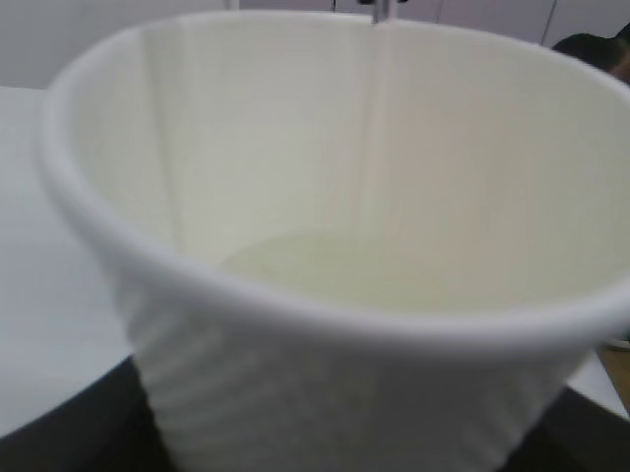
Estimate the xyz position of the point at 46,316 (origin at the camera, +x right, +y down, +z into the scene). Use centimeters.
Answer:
(-15.3, 5.5, 27.9)

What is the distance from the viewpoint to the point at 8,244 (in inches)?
12.84

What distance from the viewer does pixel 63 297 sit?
0.29m

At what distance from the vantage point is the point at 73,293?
0.29 metres

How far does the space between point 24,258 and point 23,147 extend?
16.4 centimetres

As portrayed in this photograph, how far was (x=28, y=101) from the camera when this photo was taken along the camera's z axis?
51.2 cm

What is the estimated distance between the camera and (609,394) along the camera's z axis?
0.26 m

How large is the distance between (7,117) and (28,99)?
0.157 ft

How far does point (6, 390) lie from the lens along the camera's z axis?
0.776 ft

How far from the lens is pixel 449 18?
986 mm

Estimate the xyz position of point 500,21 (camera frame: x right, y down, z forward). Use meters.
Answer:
(0.377, -0.405, 0.993)

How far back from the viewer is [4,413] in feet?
0.74

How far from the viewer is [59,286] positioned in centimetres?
29.8

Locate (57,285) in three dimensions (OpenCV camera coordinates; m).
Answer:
(-0.157, 0.040, 0.299)

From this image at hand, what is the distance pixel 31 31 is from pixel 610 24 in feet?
3.38
